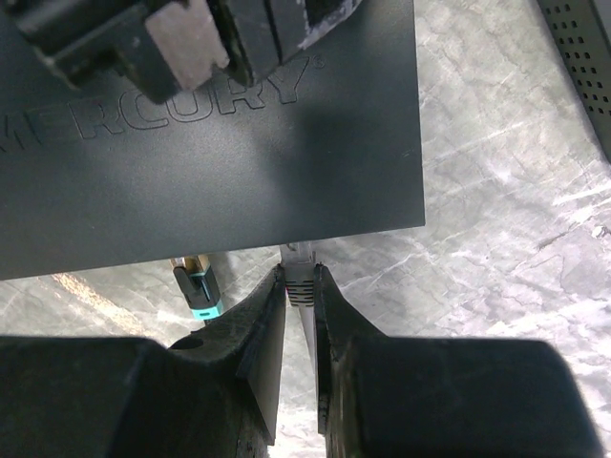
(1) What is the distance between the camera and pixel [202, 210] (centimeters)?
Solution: 12.4 centimeters
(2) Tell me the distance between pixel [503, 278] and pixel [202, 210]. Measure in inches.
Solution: 4.8 inches
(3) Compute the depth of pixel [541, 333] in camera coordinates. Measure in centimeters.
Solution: 16.7 centimeters
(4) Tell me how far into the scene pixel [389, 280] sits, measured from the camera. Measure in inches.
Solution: 6.3 inches
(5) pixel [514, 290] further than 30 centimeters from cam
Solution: No
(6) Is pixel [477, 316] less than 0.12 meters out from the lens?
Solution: No
